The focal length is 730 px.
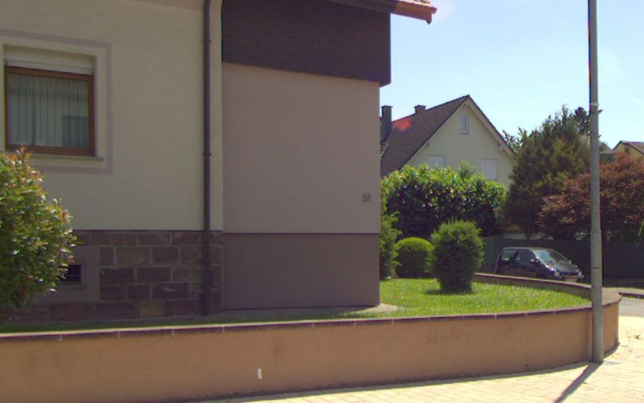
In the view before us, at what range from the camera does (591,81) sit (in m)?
9.12

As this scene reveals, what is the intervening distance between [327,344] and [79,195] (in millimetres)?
4296

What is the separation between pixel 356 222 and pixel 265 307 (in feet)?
7.36

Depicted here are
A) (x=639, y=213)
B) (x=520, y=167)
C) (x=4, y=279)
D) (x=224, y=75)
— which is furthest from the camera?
(x=520, y=167)

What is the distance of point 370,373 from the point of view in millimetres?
7341

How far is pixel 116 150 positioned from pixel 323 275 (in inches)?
144

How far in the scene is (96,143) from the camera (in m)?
9.78

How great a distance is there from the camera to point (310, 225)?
37.7 feet

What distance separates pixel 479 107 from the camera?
157 ft

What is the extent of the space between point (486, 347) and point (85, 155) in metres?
5.61

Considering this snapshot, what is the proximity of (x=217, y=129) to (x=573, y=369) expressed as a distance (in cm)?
598

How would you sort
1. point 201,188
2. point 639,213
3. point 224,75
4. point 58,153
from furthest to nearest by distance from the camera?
point 639,213
point 224,75
point 201,188
point 58,153

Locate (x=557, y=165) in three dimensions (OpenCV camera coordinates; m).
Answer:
(9.99, -1.49, 30.33)

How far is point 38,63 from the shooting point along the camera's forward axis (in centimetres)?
977

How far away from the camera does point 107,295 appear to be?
972 centimetres

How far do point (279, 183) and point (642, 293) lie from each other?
15.0 meters

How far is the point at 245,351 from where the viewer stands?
675 cm

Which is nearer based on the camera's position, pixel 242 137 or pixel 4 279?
pixel 4 279

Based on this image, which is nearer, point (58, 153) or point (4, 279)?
point (4, 279)

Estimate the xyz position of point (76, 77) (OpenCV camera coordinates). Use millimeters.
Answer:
(-3302, -1605, 10269)

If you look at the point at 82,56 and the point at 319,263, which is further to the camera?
the point at 319,263

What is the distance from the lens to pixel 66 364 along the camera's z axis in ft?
19.9

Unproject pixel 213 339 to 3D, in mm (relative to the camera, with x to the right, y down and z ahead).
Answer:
(-972, 1195, 6598)
